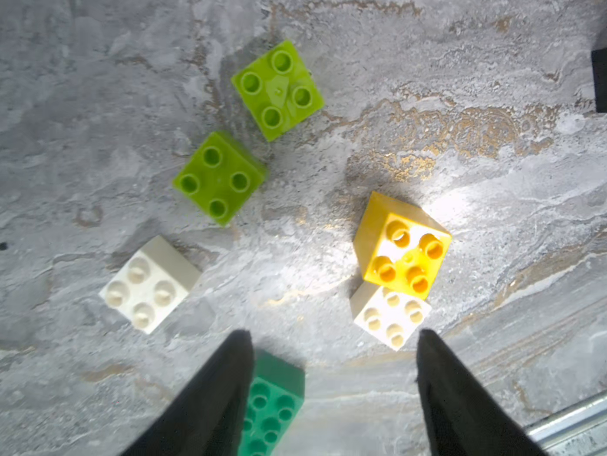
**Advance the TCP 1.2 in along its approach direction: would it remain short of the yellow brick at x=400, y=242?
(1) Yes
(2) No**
(1) Yes

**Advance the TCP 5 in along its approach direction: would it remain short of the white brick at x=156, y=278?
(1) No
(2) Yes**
(1) No

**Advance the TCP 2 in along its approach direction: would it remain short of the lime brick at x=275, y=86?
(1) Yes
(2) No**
(1) Yes

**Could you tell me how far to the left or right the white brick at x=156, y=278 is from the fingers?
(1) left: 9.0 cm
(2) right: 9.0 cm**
(1) left: 9.0 cm

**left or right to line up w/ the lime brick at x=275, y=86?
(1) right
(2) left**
(2) left

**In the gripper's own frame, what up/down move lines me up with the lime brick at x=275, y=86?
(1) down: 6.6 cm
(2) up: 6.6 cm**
(2) up: 6.6 cm

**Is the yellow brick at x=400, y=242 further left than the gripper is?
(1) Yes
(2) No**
(2) No

